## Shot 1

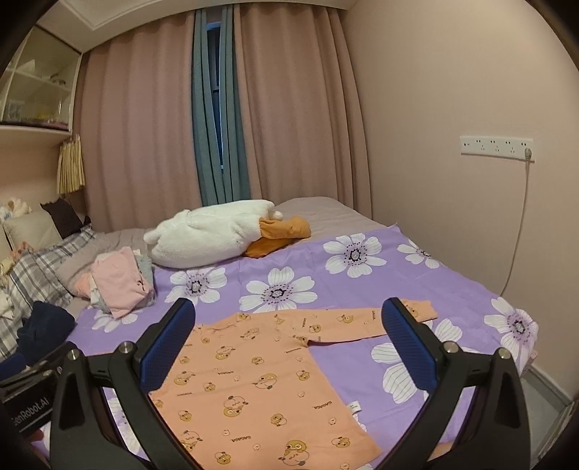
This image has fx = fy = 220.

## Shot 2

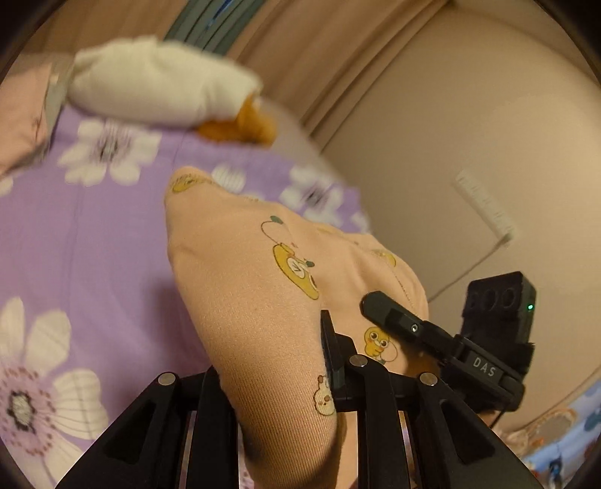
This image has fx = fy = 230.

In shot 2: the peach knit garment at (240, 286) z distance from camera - 7.8 cm
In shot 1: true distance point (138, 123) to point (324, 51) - 157.0 cm
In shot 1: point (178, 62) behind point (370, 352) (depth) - 71.5 cm
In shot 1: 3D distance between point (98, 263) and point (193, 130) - 109.2 cm
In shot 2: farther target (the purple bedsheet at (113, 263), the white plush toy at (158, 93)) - the white plush toy
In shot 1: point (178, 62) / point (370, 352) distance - 192.2 cm
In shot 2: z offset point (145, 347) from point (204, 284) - 10.0 cm
